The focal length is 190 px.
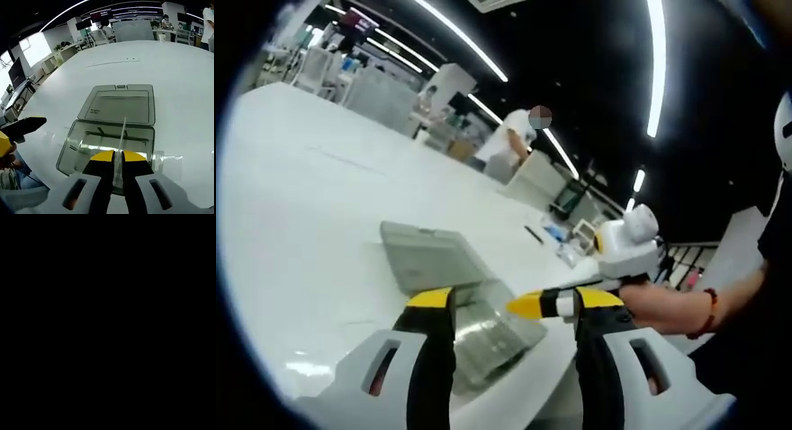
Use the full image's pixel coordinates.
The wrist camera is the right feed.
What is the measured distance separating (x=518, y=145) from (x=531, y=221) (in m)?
0.77

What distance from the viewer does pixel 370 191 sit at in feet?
1.03

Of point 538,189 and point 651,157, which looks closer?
point 538,189

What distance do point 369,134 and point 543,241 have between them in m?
0.85

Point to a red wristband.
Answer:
(713,303)

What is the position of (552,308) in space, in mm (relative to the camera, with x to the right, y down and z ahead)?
(42, 107, 180)

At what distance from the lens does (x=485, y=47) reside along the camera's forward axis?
303.3 centimetres

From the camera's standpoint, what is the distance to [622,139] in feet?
10.96

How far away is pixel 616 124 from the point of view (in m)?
3.08

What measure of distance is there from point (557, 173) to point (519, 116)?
619 millimetres

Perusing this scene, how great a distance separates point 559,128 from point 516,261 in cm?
496.7

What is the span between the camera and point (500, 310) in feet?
0.91

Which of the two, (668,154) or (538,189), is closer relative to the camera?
(538,189)

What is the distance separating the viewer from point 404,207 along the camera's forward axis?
1.190ft

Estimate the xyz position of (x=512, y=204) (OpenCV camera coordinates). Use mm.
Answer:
(3, -22, 1167)

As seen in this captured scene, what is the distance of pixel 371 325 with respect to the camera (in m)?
0.13

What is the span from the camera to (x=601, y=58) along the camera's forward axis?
1.86 m
